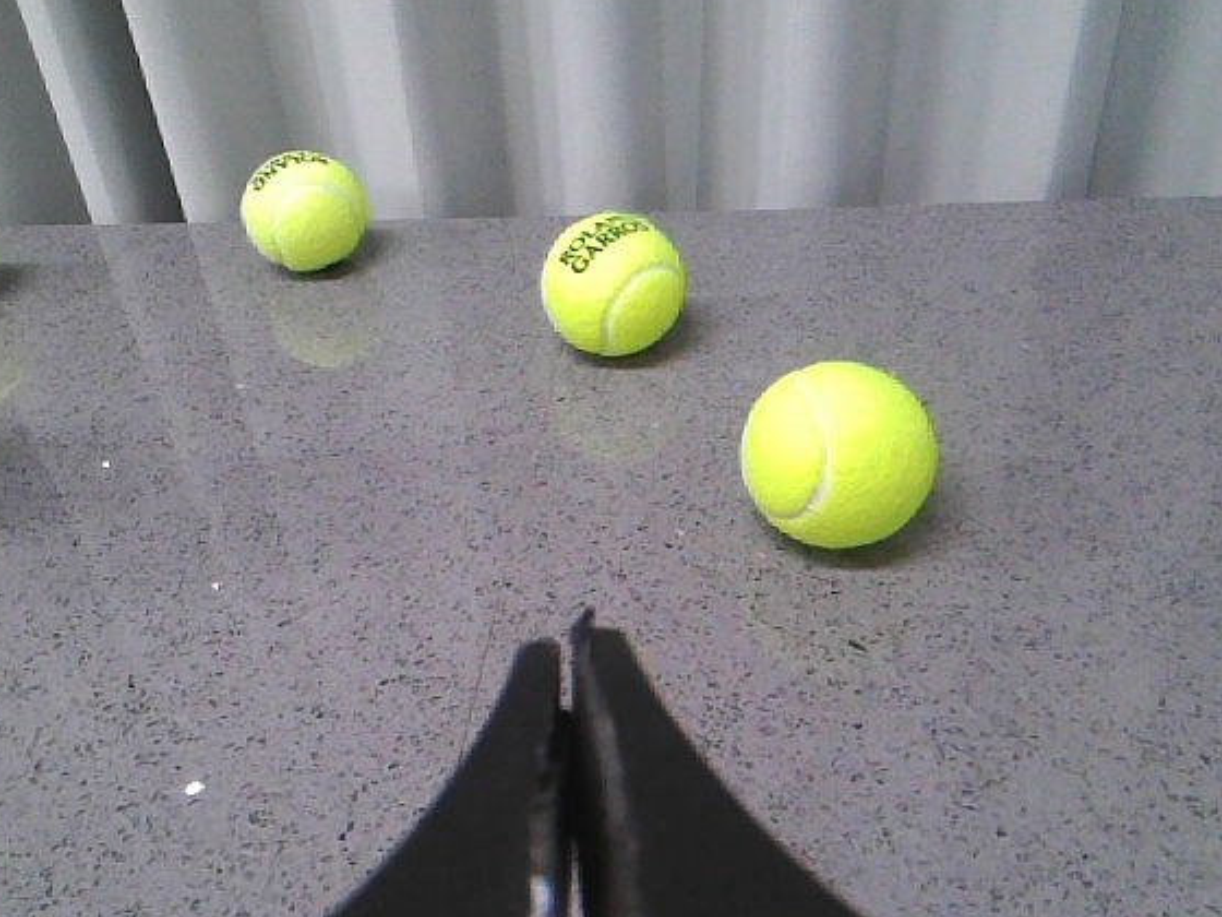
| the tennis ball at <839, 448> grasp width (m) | 0.066 |
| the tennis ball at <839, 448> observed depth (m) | 0.357 |
